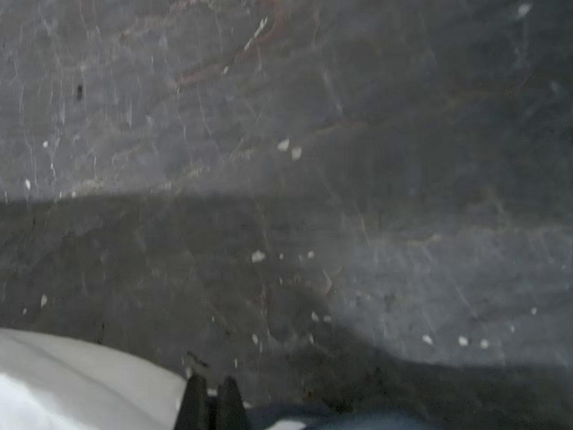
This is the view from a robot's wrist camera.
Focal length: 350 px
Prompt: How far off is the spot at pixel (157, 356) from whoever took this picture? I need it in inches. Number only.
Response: 7.3

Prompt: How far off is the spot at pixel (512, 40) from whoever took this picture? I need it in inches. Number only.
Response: 6.5

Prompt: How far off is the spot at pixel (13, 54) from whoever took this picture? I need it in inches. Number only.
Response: 7.6

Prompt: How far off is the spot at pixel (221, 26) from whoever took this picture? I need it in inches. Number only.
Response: 7.0

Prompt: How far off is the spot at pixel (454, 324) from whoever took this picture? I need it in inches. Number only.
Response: 6.7

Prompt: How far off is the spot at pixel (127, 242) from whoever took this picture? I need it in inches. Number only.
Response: 7.3

